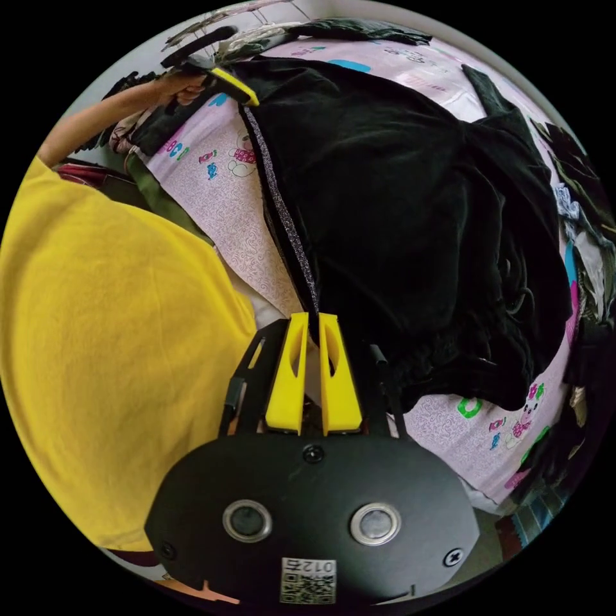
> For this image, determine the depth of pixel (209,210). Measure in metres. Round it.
0.26 m
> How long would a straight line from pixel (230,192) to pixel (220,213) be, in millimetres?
41 mm
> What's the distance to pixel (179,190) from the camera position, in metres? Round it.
0.27 m
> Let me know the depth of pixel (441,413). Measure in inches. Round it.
8 in
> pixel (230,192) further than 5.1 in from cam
yes
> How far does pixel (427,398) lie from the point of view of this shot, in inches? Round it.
8 in
